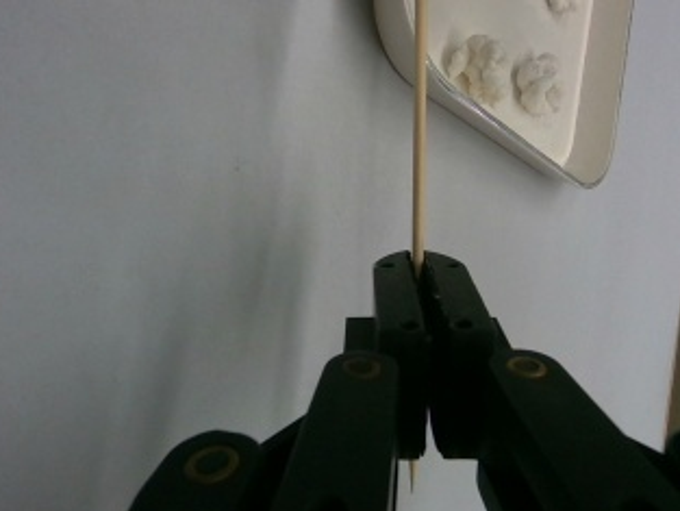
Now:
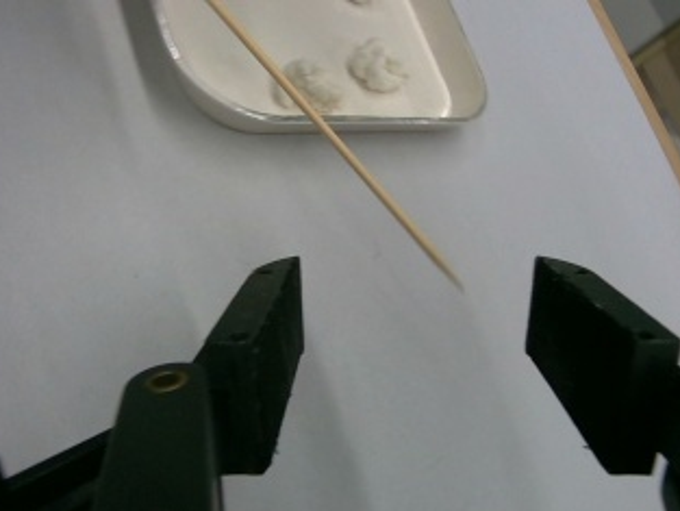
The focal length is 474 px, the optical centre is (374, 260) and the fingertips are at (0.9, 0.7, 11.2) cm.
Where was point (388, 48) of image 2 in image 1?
[558, 74]
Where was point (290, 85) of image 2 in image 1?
[468, 59]
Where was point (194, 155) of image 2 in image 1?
[347, 72]
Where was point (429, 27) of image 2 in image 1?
[593, 72]
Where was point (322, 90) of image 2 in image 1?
[494, 82]
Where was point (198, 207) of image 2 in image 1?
[325, 130]
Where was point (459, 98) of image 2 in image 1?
[578, 156]
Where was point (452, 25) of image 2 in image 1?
[615, 85]
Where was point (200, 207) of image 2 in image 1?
[327, 131]
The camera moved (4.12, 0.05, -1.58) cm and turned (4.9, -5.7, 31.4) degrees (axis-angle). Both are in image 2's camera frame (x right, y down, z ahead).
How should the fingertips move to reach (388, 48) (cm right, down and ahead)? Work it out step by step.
Match in image 1: (558, 74)
Lens distortion: small
Corrected for the turn = (558, 74) rotated by (-4.9, 5.7, -31.4) degrees = (489, 33)
Disparity in x = 489 - 388 = 101 px
Pixels from centre = 489 - 374 = 115 px
Depth = (focal length * move right - pixels from centre * move ahead) / disparity = (474 * 4.12 - 115 * (-1.58)) / 101 = (1952.88 - (-181.7)) / 101 = 2134.58 / 101 = 21.1 cm
Right of the camera = (x - centre x) * depth / focal length = (388 - 374) * 21.1 / 474 = 0.6 cm
Down from the camera = (y - centre y) * depth / focal length = (48 - 260) * 21.1 / 474 = -9.4 cm
From the fingertips = (right, down, depth) - fingertips = (0.6, -9.4, 21.1) - (0.9, 0.7, 11.2) = (-0.3, -10.1, 9.9) cm
Between the fingers? no
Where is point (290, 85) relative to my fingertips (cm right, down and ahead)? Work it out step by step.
Match in image 1: (468, 59)
Lens distortion: small
Corrected for the turn = (468, 59) rotated by (-4.9, 5.7, -31.4) degrees = (405, 70)
Disparity in x = 405 - 290 = 115 px
Pixels from centre = 405 - 374 = 31 px
Depth = (focal length * move right - pixels from centre * move ahead) / disparity = (474 * 4.12 - 31 * (-1.58)) / 115 = (1952.88 - (-48.98)) / 115 = 2001.86 / 115 = 17.4 cm
Right of the camera = (x - centre x) * depth / focal length = (290 - 374) * 17.4 / 474 = -3.1 cm
Down from the camera = (y - centre y) * depth / focal length = (85 - 260) * 17.4 / 474 = -6.4 cm
From the fingertips = (right, down, depth) - fingertips = (-3.1, -6.4, 17.4) - (0.9, 0.7, 11.2) = (-4.0, -7.1, 6.2) cm
Between the fingers? no
